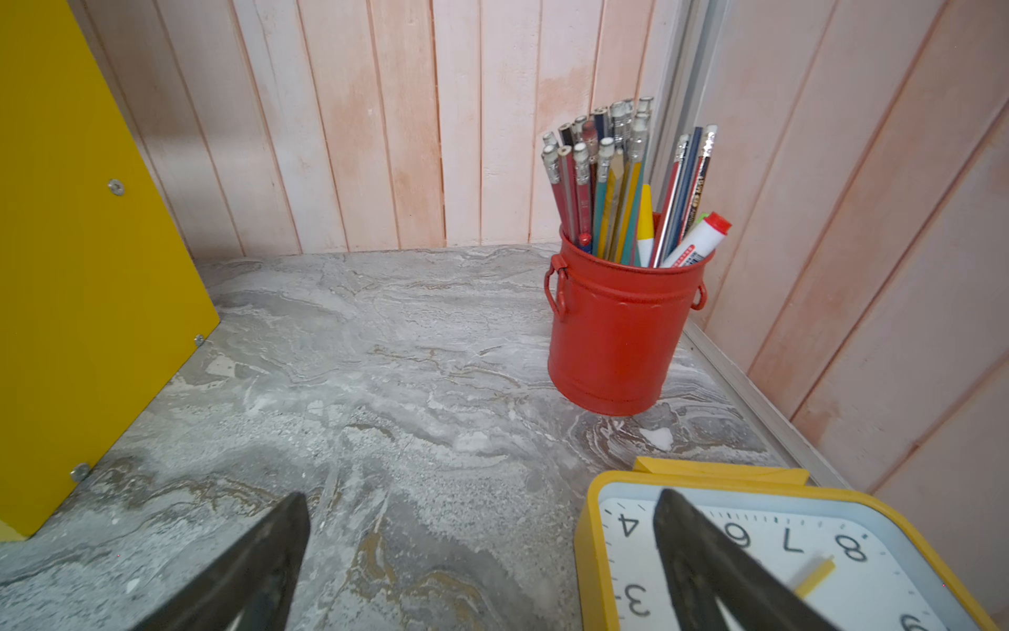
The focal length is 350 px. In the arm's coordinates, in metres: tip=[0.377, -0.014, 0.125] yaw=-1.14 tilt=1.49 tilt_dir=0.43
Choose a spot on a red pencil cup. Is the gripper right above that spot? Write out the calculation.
Red pencil cup: at (617, 337)
Spot straight below the gripper: below the image
Offset right in the image ≈ 0.084 m
Offset up in the image ≈ 0.135 m
Image right, in the arm's axes = (cos(yaw), sin(yaw)) = (cos(-1.14), sin(-1.14)) = (0.418, -0.909)
Image up, in the arm's axes = (-sin(yaw), cos(yaw)) = (0.909, 0.418)
Move = offset right · image right + offset up · image up = 0.084 · (0.418, -0.909) + 0.135 · (0.909, 0.418) = (0.158, -0.020) m
Goal = tip + move = (0.377, -0.014) + (0.158, -0.020) = (0.535, -0.034) m
Length of the move = √(0.158² + (-0.020)²) = 0.159 m
Lined up (within 0.02 m)? 0.159 ≥ 0.02, so no
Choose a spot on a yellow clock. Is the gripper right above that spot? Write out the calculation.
Yellow clock: at (765, 546)
Spot straight below the gripper: below the image
Offset right in the image ≈ 0.130 m
Offset up in the image ≈ 0.035 m
Image right, in the arm's axes = (cos(yaw), sin(yaw)) = (cos(-1.14), sin(-1.14)) = (0.418, -0.909)
Image up, in the arm's axes = (-sin(yaw), cos(yaw)) = (0.909, 0.418)
Move = offset right · image right + offset up · image up = 0.130 · (0.418, -0.909) + 0.035 · (0.909, 0.418) = (0.086, -0.104) m
Goal = tip + move = (0.377, -0.014) + (0.086, -0.104) = (0.463, -0.118) m
Length of the move = √(0.086² + (-0.104)²) = 0.135 m
Lined up (within 0.02 m)? 0.135 ≥ 0.02, so no
